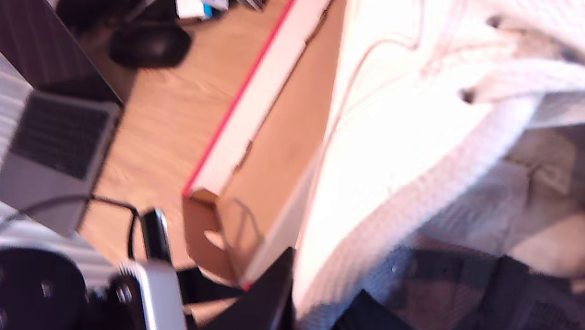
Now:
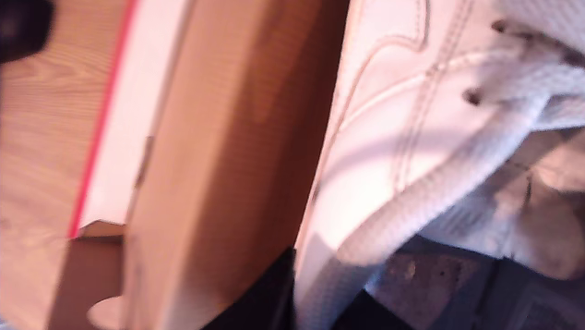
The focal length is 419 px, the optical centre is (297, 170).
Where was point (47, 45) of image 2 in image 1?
[180, 65]
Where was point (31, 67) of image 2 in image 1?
[164, 76]
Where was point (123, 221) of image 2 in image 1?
[218, 194]
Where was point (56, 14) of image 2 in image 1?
[193, 46]
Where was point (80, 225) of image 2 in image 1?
[191, 187]
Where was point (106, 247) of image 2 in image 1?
[204, 207]
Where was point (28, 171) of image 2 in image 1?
[145, 148]
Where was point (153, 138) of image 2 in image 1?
[252, 142]
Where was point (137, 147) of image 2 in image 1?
[239, 145]
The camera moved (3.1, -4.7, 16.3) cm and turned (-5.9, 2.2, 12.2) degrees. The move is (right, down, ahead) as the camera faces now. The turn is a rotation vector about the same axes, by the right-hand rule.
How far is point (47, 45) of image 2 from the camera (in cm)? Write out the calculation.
Match in image 1: (180, 65)
Lens distortion: small
Without the rotation = (180, 65) rotated by (5.9, -2.2, -12.2) degrees = (134, 47)
Shift in x = 134 - 47 = 87 px
Pixels from centre = 134 - 297 = -163 px
Depth = (focal length * move right - pixels from centre * move ahead) / shift = (419 * 3.1 - (-163) * 16.3) / 87 = (1298.9 - (-2656.9)) / 87 = 3955.8 / 87 = 45.5 cm
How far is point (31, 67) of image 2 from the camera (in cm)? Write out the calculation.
Match in image 1: (164, 76)
Lens distortion: small
Without the rotation = (164, 76) rotated by (5.9, -2.2, -12.2) degrees = (120, 62)
Shift in x = 120 - 31 = 89 px
Pixels from centre = 120 - 297 = -177 px
Depth = (focal length * move right - pixels from centre * move ahead) / shift = (419 * 3.1 - (-177) * 16.3) / 89 = (1298.9 - (-2885.1)) / 89 = 4184 / 89 = 47.0 cm
